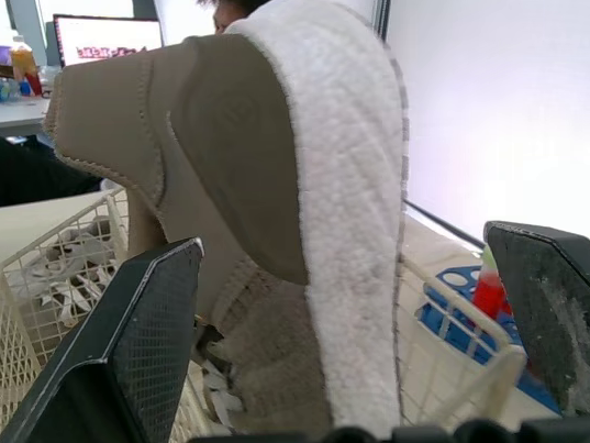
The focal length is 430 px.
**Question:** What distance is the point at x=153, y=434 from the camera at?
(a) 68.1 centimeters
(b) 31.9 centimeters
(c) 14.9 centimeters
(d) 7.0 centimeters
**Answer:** d

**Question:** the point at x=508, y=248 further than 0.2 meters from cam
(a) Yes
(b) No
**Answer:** b

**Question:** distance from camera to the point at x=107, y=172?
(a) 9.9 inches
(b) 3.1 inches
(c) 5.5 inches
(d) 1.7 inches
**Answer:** c

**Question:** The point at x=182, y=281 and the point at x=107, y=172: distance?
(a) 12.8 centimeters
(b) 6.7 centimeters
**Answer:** b

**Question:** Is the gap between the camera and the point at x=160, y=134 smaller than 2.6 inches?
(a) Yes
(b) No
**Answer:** b

